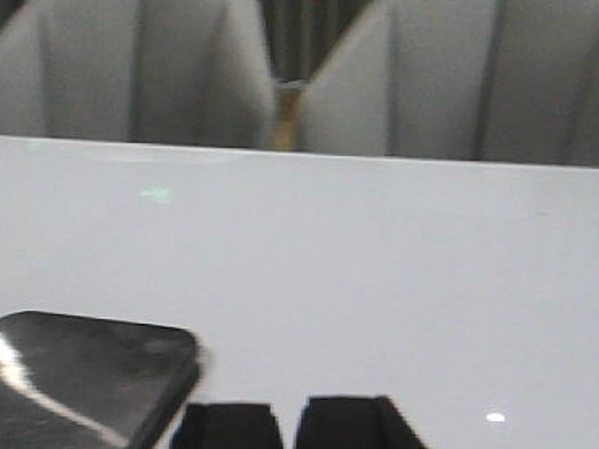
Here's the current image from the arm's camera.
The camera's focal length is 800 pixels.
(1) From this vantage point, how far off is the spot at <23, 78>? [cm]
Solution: Approximately 119.4 cm
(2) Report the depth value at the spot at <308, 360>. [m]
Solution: Approximately 0.511 m
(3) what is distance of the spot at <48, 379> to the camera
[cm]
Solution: Approximately 42.9 cm
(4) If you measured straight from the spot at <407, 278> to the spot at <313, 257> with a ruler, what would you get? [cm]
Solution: Approximately 8.3 cm
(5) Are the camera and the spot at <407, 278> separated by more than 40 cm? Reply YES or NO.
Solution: YES
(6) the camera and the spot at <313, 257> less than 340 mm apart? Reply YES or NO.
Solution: NO
